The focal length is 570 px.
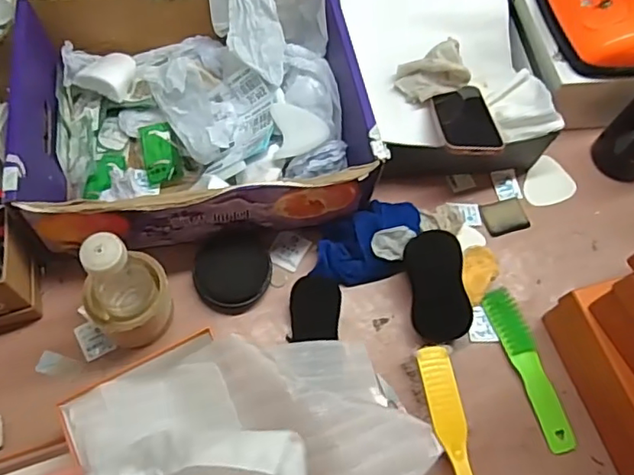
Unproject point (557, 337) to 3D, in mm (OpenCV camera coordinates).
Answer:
(286, 118, 706)

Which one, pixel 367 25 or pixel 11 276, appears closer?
pixel 11 276

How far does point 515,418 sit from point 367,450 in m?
0.238

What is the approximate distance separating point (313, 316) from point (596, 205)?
43.8 cm

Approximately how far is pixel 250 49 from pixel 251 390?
1.355 ft

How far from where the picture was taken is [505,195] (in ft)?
2.636

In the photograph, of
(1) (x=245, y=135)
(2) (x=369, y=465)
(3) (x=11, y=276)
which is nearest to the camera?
(2) (x=369, y=465)

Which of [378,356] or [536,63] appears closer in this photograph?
[378,356]

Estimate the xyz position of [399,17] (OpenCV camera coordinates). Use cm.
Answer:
(11.7, -32.0, 81.9)

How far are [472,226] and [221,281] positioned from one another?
34.5 centimetres

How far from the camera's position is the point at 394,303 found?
72.5 cm

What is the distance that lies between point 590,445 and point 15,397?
25.44 inches

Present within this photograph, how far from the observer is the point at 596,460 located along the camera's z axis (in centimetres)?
66.2

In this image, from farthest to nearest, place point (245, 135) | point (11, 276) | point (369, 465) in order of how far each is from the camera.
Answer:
point (245, 135)
point (11, 276)
point (369, 465)

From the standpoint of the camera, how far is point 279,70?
723 mm

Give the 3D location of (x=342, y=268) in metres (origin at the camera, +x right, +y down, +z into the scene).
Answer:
(0.030, 0.036, 0.710)

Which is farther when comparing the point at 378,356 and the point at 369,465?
the point at 378,356

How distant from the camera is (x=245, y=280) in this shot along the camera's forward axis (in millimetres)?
672

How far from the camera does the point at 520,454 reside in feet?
2.161

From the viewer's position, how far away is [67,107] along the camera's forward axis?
0.755 m

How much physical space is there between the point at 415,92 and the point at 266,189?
27.4 cm

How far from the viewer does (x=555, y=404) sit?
2.237ft

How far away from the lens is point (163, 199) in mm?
592
